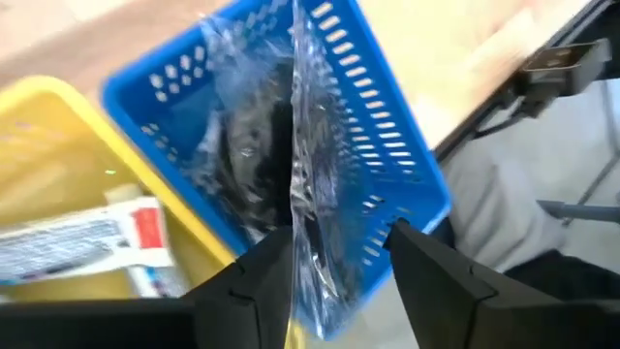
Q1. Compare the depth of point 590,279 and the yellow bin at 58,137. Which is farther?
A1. Point 590,279 is the more distant one.

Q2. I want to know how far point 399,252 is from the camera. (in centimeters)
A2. It's about 9.6 centimeters away.

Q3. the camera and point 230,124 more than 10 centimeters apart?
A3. yes

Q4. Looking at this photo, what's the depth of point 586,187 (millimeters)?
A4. 2092 millimeters, roughly.

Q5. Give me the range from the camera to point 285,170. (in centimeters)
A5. It's roughly 13.9 centimeters from the lens.

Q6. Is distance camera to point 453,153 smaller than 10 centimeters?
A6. no

